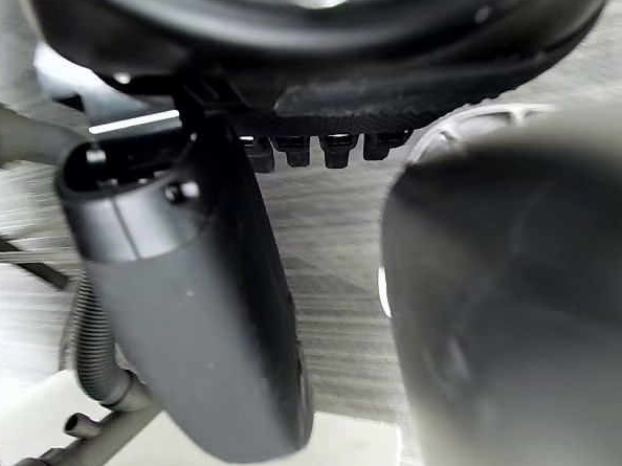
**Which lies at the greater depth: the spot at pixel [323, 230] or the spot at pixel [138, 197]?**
the spot at pixel [323, 230]

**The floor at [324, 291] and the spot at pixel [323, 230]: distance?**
14.2 cm

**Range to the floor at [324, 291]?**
71.4 cm

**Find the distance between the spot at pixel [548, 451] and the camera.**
8.1 cm

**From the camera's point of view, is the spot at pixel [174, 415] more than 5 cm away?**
yes

